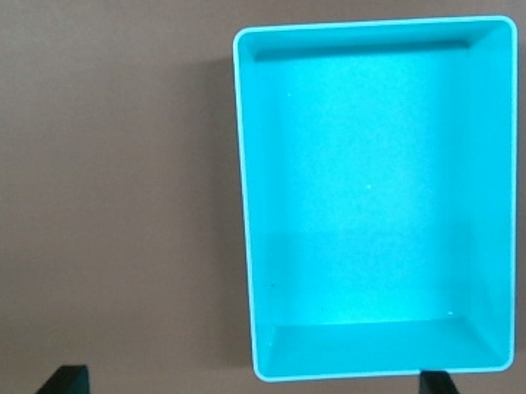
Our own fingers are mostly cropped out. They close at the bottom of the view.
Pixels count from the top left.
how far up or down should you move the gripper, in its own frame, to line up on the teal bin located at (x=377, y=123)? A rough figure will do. up: 7 cm
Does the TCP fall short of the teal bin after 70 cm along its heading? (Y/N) N
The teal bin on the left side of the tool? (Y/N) N
